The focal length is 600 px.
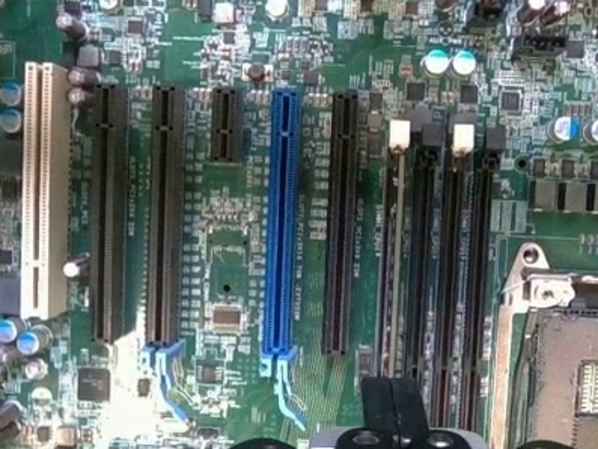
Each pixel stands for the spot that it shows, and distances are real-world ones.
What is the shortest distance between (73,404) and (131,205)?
7.7 centimetres

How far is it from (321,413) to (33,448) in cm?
10.7

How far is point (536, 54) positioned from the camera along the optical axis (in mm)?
198

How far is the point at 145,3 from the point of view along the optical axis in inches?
8.33

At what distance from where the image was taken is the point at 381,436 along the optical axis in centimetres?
11.2

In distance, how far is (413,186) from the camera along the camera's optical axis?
0.674ft

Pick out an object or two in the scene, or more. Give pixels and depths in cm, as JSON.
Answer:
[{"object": "green motherboard", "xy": [241, 226], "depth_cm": 21.4}]

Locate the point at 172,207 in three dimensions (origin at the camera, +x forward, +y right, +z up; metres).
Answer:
(0.210, -0.043, 0.006)

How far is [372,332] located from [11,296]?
0.422ft

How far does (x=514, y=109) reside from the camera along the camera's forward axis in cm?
20.2

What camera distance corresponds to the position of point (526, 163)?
0.666ft

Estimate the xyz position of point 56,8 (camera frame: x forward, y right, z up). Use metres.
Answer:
(0.214, -0.085, 0.076)

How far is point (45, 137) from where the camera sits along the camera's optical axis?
20.3cm

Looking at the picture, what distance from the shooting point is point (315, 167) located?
21.1 cm

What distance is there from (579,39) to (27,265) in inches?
8.06
